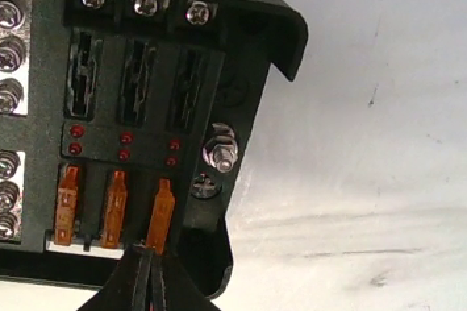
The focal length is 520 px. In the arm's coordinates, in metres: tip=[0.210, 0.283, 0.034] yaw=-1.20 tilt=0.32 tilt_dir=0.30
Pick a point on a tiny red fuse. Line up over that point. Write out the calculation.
Tiny red fuse: pixel (67, 191)
Spot straight below the gripper: (141, 208)
Gap right in the image ~ -0.017 m
Gap up in the image ~ 0.027 m
Image right, in the arm's axes = (cos(yaw), sin(yaw)) = (cos(-1.20), sin(-1.20)) = (0.362, -0.932)
Image up, in the arm's axes = (-sin(yaw), cos(yaw)) = (0.932, 0.362)
Move = gap right * image right + gap up * image up = -0.017 * (0.362, -0.932) + 0.027 * (0.932, 0.362) = (0.019, 0.026) m
Goal = tip + move = (0.210, 0.283) + (0.019, 0.026) = (0.229, 0.309) m
Distance to move = sqrt(0.019**2 + 0.026**2) = 0.032 m
Already lined up (within 0.02 m)? 0.032 >= 0.02, so no
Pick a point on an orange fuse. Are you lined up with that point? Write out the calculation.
Orange fuse: pixel (117, 195)
Spot straight below the gripper: (141, 208)
Gap right in the image ~ -0.005 m
Gap up in the image ~ 0.024 m
Image right, in the arm's axes = (cos(yaw), sin(yaw)) = (cos(-1.20), sin(-1.20)) = (0.362, -0.932)
Image up, in the arm's axes = (-sin(yaw), cos(yaw)) = (0.932, 0.362)
Move = gap right * image right + gap up * image up = -0.005 * (0.362, -0.932) + 0.024 * (0.932, 0.362) = (0.021, 0.013) m
Goal = tip + move = (0.210, 0.283) + (0.021, 0.013) = (0.231, 0.296) m
Distance to move = sqrt(0.021**2 + 0.013**2) = 0.025 m
Lined up (within 0.02 m)? 0.025 >= 0.02, so no
